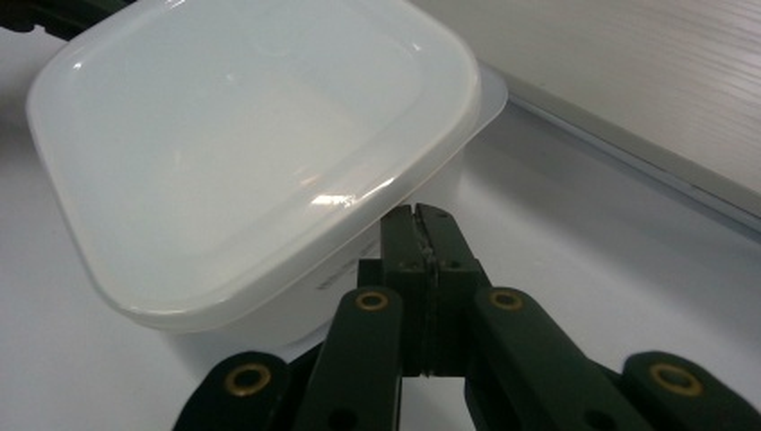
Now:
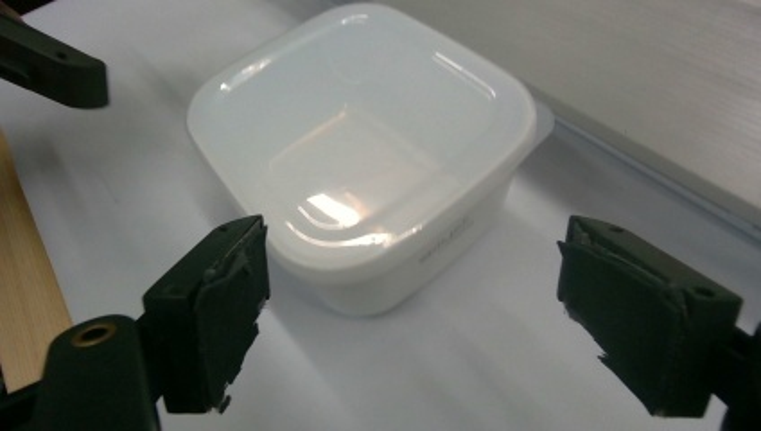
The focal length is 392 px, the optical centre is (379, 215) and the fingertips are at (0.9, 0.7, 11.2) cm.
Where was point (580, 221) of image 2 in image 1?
[419, 209]
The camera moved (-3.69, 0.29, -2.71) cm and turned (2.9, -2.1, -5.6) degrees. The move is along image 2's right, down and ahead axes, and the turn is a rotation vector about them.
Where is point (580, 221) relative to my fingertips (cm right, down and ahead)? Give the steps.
Match in image 1: (419, 209)
Lens distortion: small
Corrected for the turn = (419, 209) rotated by (-2.9, 2.1, 5.6) degrees = (433, 233)
Shift in x = 433 - 580 = -147 px
Pixels from centre = 433 - 379 = 54 px
Depth = (focal length * move right - pixels from centre * move ahead) / shift = (392 * (-3.69) - 54 * (-2.71)) / (-147) = (-1446.48 - (-146.34)) / (-147) = -1300.14 / (-147) = 8.8 cm
Right of the camera = (x - centre x) * depth / focal length = (580 - 379) * 8.8 / 392 = 4.5 cm
Down from the camera = (y - centre y) * depth / focal length = (221 - 215) * 8.8 / 392 = 0.1 cm
Offset = (right, down, depth) - fingertips = (4.5, 0.1, 8.8) - (0.9, 0.7, 11.2) = (3.6, -0.6, -2.4) cm
Between the fingers? maybe
